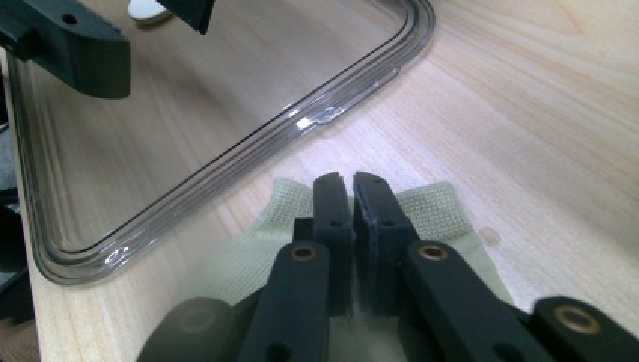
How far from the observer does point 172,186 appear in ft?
0.46

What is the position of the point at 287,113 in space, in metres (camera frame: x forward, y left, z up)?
(0.144, 0.014, 0.029)

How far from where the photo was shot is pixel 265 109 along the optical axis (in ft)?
0.48

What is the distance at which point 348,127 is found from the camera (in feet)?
0.44

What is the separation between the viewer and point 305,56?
15.7cm

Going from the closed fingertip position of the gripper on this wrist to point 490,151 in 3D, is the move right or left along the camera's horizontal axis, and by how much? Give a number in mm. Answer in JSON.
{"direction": "right", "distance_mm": 51}

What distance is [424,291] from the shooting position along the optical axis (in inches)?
2.40

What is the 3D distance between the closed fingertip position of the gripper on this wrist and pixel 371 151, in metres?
0.03

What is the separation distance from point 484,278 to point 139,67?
20.0cm

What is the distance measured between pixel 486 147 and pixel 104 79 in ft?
0.40

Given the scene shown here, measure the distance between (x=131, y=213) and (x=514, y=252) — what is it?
0.14 metres

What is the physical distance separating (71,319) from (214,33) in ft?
0.50

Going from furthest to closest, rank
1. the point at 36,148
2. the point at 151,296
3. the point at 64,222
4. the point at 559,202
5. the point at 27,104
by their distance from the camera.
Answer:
the point at 27,104 > the point at 36,148 > the point at 64,222 > the point at 151,296 > the point at 559,202

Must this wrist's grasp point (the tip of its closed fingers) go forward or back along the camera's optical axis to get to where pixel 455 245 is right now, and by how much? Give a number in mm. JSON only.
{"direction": "back", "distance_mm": 27}

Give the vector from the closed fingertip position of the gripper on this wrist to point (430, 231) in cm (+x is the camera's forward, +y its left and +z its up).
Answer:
(-2.4, -2.1, -0.7)

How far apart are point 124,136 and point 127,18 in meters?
0.10

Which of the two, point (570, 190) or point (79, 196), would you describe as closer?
point (570, 190)

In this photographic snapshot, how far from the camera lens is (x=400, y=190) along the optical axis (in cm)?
11.0

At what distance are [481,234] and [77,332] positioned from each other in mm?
148

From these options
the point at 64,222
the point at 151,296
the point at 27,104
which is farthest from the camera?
the point at 27,104

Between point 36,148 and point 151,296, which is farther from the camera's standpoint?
point 36,148

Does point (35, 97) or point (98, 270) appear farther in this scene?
point (35, 97)

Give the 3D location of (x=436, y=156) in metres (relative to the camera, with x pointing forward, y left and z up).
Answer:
(0.119, -0.043, 0.009)

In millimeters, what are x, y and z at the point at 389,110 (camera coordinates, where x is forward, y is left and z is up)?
(133, -29, 28)

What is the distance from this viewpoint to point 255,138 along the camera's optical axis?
0.14 m

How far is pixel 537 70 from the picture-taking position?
12.4 centimetres

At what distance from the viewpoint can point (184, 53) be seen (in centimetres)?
18.2
